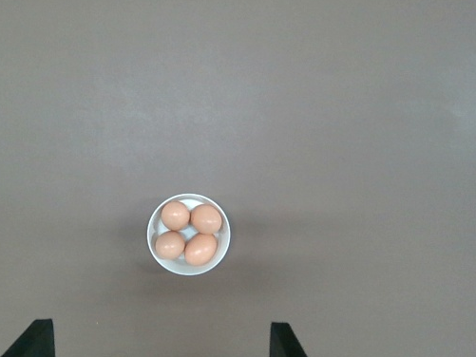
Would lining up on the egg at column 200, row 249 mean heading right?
Yes
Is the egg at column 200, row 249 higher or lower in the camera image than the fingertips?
The egg at column 200, row 249 is higher in the camera image.
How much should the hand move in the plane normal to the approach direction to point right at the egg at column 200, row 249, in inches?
It's 1.2 in right and 2.3 in down.
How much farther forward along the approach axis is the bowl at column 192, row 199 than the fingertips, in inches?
That'd be 15.4 in.
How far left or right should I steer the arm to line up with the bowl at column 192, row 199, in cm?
I'd say 1.9 cm right.
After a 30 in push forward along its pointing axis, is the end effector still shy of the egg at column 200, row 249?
No
